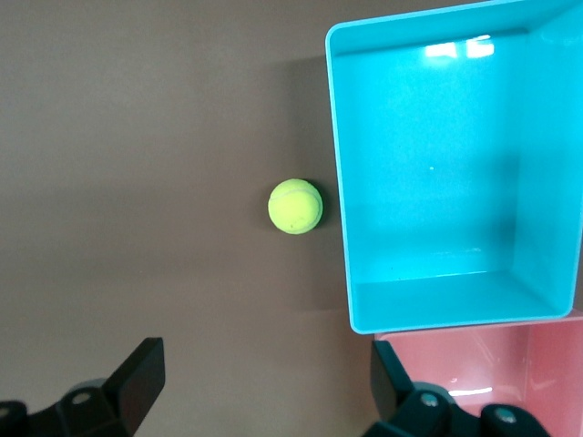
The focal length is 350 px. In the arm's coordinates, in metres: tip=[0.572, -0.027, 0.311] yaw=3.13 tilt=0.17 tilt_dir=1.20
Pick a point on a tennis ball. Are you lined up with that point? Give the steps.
Tennis ball: at (294, 205)
Spot straight below the gripper: (295, 209)
Gap right in the picture ≈ -0.001 m
Gap up in the picture ≈ 0.004 m
Picture right, in the arm's axes = (cos(yaw), sin(yaw)) = (cos(3.13), sin(3.13)) = (-1.000, 0.012)
Picture up, in the arm's axes = (-sin(yaw), cos(yaw)) = (-0.012, -1.000)
Move = gap right · picture right + gap up · picture up = -0.001 · (-1.000, 0.012) + 0.004 · (-0.012, -1.000) = (0.001, -0.004) m
Target = tip + move = (0.572, -0.027) + (0.001, -0.004) = (0.573, -0.031) m
Length of the move = √(0.001² + (-0.004)²) = 0.004 m
Lined up (within 0.02 m)? 0.004 < 0.02, so yes
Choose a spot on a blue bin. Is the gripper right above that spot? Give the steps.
Blue bin: at (458, 100)
Spot straight below the gripper: (295, 209)
Gap right in the picture ≈ 0.194 m
Gap up in the picture ≈ 0.122 m
Picture right, in the arm's axes = (cos(yaw), sin(yaw)) = (cos(3.13), sin(3.13)) = (-1.000, 0.012)
Picture up, in the arm's axes = (-sin(yaw), cos(yaw)) = (-0.012, -1.000)
Move = gap right · picture right + gap up · picture up = 0.194 · (-1.000, 0.012) + 0.122 · (-0.012, -1.000) = (-0.195, -0.120) m
Target = tip + move = (0.572, -0.027) + (-0.195, -0.120) = (0.377, -0.147) m
Length of the move = √((-0.195)² + (-0.120)²) = 0.229 m
Lined up (within 0.02 m)? 0.229 ≥ 0.02, so no
